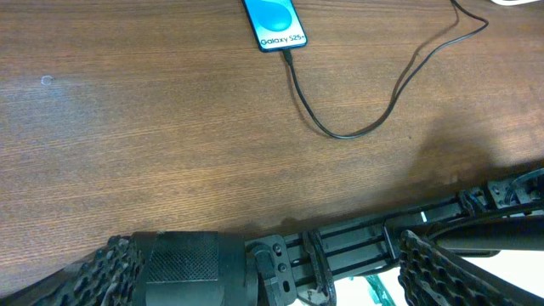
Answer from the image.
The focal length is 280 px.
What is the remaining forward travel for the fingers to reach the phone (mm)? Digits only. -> 369
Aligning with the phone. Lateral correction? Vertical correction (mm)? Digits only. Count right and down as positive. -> (+8, -56)
